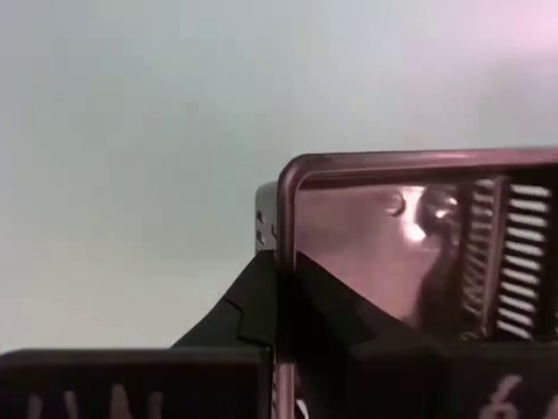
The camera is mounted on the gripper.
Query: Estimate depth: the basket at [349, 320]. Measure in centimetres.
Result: 7.0 cm
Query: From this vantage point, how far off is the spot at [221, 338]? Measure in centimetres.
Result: 6.2 cm
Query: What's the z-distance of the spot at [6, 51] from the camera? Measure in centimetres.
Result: 18.1 cm
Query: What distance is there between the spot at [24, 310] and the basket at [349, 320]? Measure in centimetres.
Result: 19.7 cm
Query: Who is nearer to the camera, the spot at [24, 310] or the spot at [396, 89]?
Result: the spot at [24, 310]
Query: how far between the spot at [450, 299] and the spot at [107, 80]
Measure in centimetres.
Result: 20.1 cm
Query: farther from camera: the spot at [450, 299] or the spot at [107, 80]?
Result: the spot at [107, 80]
